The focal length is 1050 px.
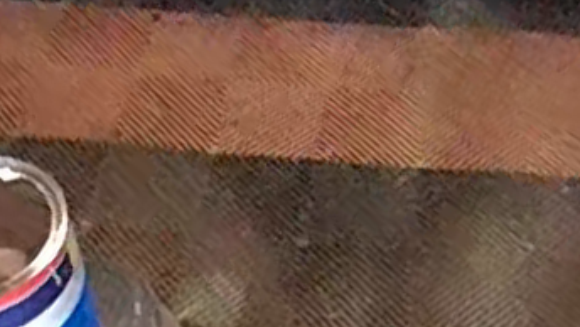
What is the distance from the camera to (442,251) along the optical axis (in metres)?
1.924

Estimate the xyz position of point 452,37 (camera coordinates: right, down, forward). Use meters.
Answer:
(0.362, -0.279, 2.322)

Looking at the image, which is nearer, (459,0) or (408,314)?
(408,314)

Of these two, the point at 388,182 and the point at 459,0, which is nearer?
the point at 388,182

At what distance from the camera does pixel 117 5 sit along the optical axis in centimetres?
240.3

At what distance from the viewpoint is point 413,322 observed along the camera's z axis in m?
1.808

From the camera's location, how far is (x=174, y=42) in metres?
2.280

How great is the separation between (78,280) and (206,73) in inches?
50.70

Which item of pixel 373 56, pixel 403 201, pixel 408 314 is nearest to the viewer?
pixel 408 314

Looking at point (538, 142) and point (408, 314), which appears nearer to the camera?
point (408, 314)

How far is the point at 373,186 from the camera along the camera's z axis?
2.043 m

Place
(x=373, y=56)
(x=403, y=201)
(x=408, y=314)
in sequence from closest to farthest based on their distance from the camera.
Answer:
1. (x=408, y=314)
2. (x=403, y=201)
3. (x=373, y=56)

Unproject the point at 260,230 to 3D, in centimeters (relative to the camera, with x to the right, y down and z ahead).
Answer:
(-5.6, 12.6, 198.3)

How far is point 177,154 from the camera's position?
82.94 inches

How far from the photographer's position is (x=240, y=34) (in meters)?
2.304

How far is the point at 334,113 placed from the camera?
2.143m

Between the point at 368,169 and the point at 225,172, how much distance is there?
284 mm

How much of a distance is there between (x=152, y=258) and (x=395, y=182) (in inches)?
19.55

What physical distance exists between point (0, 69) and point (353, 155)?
803mm

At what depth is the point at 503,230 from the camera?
195.2 centimetres

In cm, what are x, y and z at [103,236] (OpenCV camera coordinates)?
(-34.2, 13.5, 193.2)

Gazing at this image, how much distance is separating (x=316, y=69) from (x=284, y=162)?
237mm

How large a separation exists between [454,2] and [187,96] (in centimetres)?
63.7
